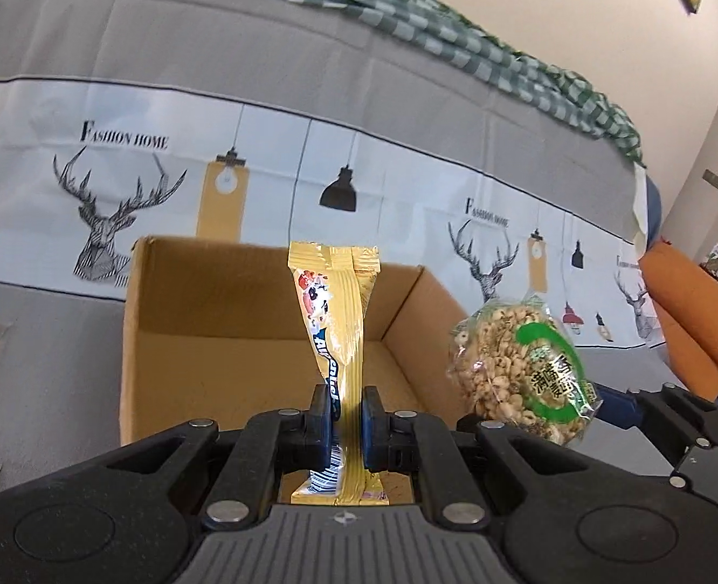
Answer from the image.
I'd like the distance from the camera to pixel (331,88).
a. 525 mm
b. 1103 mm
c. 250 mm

a

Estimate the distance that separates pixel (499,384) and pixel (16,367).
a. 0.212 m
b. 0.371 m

b

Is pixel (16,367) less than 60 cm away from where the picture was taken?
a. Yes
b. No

a

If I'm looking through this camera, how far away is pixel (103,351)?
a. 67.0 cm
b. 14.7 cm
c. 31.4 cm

c

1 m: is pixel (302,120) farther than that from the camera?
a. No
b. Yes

a

